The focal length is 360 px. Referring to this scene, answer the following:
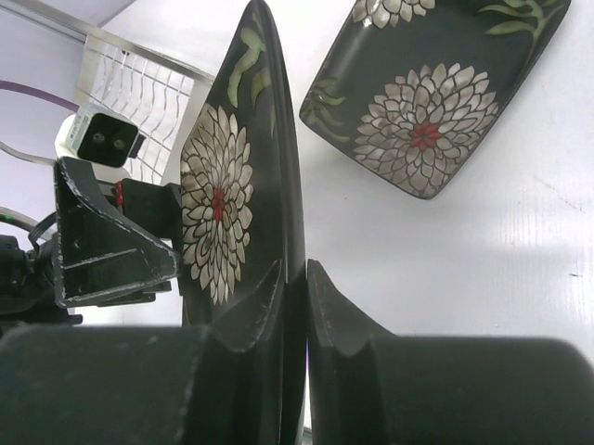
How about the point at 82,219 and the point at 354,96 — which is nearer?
the point at 82,219

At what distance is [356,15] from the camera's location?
37.9cm

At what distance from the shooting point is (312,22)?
443 mm

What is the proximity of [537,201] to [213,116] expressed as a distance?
26.0 cm

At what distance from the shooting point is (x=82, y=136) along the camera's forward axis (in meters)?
0.278

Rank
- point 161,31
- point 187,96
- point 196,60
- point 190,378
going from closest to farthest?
point 190,378 → point 187,96 → point 196,60 → point 161,31

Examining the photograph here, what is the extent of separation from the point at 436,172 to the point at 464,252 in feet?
0.248

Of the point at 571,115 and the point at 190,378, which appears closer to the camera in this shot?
the point at 190,378

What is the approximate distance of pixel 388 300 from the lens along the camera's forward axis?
1.185 feet

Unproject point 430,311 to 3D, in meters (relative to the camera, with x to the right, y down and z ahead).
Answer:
(0.123, 0.078, 0.336)

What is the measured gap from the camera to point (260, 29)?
0.161 m

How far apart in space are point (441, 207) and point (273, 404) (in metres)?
0.291

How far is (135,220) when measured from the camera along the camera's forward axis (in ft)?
0.915

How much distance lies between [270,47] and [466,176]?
237 millimetres

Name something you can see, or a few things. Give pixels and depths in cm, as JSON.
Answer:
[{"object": "dark bloom plate", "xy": [223, 204], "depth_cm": 21.4}]

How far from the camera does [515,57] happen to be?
0.295m

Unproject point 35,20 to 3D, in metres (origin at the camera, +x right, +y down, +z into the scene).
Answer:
(-0.579, -0.457, 0.793)

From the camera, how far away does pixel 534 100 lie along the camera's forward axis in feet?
0.973
